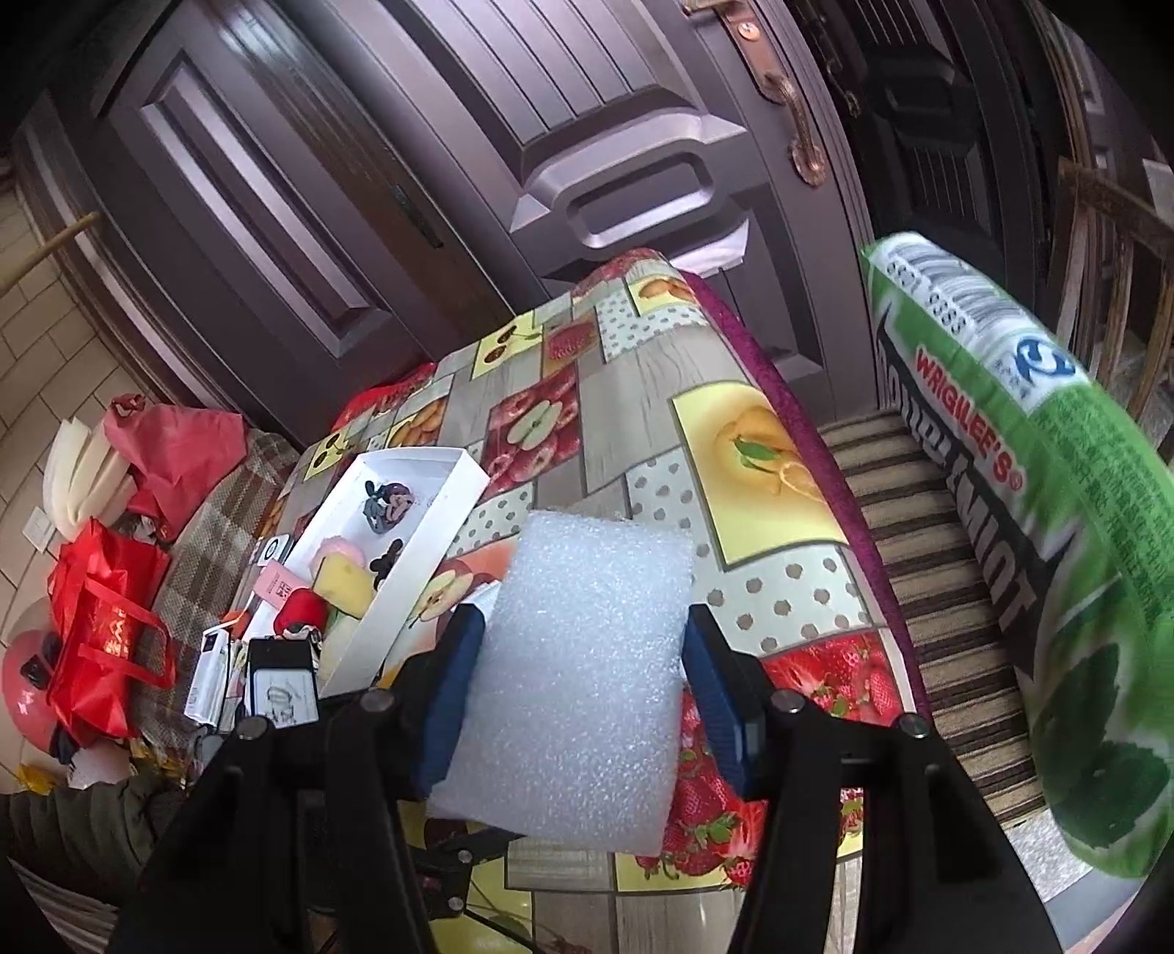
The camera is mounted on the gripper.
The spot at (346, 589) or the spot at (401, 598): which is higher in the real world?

The spot at (346, 589)

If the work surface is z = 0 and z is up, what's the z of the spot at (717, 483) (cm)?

0.0 centimeters

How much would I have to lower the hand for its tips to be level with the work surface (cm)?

10.7 centimeters

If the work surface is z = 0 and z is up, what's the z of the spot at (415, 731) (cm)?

15.8 centimeters

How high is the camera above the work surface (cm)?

20.9 centimeters

